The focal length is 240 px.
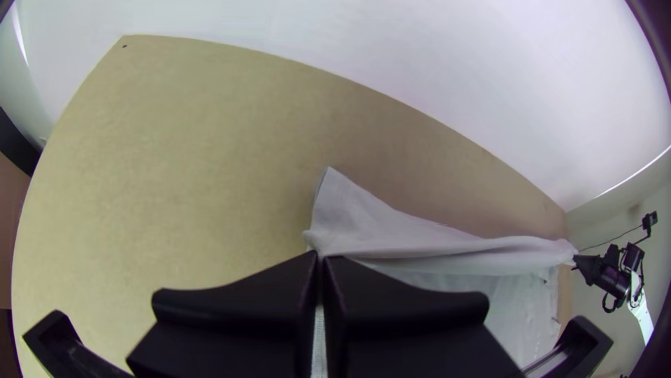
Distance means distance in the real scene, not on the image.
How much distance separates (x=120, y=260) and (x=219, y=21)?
0.26 meters

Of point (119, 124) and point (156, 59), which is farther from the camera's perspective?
point (156, 59)

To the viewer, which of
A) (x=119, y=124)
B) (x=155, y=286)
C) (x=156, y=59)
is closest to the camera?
(x=155, y=286)

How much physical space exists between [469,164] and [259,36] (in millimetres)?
330

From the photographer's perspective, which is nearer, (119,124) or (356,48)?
(119,124)

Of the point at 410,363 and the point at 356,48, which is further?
the point at 356,48

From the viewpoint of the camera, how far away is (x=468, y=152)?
0.32 meters

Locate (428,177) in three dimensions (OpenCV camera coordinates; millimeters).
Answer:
(125, -17, 261)

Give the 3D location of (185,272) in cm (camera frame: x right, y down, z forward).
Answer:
(-9.6, 5.8, 14.6)

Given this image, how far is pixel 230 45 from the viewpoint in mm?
232

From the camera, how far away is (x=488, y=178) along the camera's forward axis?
0.32 metres

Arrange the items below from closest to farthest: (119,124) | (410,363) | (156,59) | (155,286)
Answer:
(410,363)
(155,286)
(119,124)
(156,59)

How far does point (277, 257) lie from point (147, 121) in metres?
0.17

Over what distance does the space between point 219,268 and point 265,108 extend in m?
0.15

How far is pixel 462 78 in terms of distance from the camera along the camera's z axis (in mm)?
253

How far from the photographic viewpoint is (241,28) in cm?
22.0

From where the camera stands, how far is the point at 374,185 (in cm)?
22.8

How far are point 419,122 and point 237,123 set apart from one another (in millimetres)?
228

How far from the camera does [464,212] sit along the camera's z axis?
0.27 m

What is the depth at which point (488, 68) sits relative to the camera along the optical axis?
226mm

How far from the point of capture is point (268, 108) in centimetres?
21.9

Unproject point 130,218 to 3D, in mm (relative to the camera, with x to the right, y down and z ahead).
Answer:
(-145, 20, 142)

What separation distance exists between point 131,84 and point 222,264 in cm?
20.8
